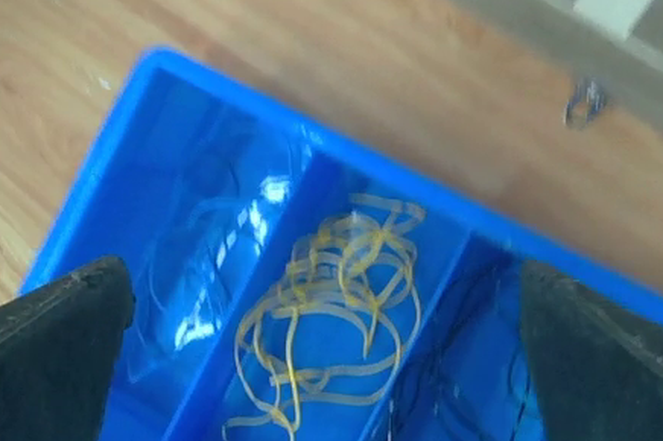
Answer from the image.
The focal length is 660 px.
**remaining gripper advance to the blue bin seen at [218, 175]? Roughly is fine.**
17cm more.

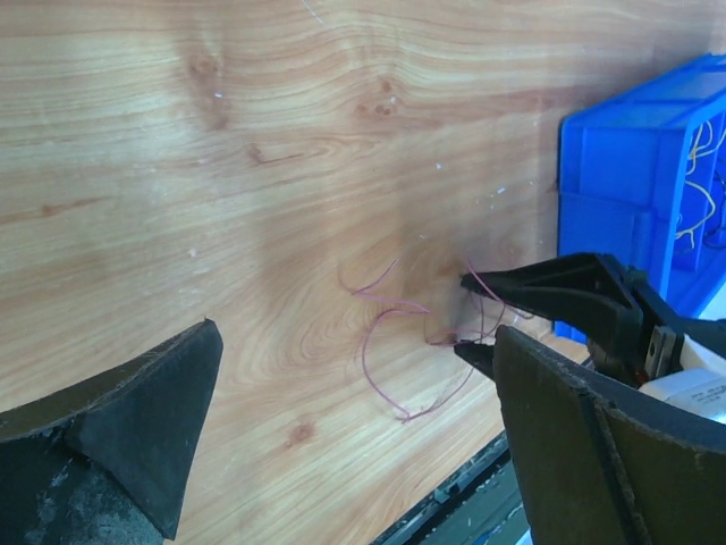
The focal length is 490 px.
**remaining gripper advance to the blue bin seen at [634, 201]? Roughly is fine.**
17cm more.

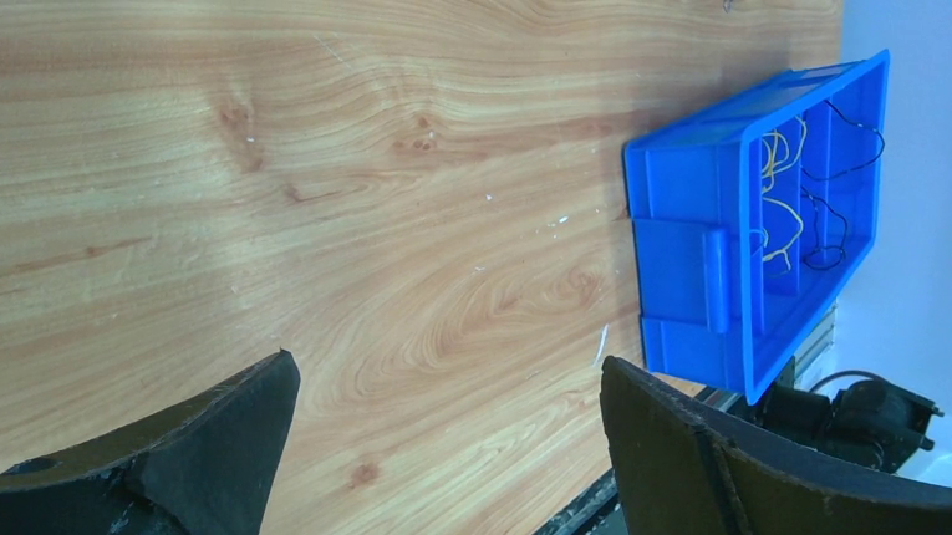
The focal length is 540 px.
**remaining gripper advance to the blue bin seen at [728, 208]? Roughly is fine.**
18cm more.

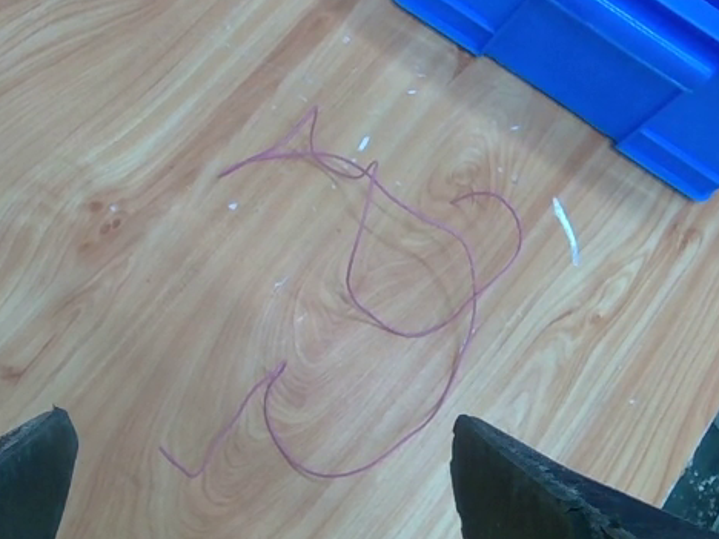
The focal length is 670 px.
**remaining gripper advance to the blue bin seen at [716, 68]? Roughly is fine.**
17cm more.

